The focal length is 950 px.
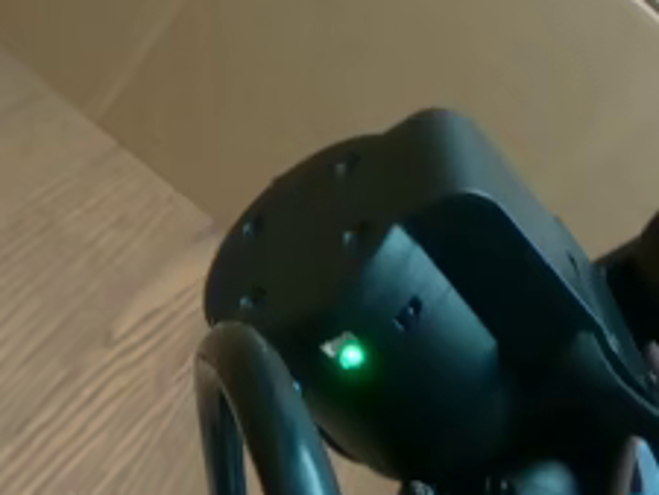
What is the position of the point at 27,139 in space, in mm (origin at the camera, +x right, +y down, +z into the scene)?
(-271, -97, 873)

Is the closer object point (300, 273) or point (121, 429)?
point (300, 273)

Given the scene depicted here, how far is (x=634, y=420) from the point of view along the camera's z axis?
20.4 cm

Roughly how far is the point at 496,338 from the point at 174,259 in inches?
27.52

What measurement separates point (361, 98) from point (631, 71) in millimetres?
241

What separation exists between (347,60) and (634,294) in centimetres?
66.5

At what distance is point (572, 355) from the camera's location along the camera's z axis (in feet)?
0.673

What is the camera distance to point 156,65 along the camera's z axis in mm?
927

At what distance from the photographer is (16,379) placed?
25.85 inches

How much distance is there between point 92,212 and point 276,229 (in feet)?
2.206

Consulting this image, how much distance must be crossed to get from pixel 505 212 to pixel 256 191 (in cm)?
76.9

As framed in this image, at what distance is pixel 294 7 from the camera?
2.863 ft

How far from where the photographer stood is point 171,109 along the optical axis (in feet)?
3.083

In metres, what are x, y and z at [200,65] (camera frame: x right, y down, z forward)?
(-0.121, -0.172, 0.916)

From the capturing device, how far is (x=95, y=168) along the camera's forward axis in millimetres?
910

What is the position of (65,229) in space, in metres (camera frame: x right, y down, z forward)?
(-0.221, -0.014, 0.813)

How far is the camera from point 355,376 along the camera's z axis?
0.632 ft

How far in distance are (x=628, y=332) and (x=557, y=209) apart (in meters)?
0.662

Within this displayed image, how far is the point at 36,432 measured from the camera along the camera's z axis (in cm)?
63.3
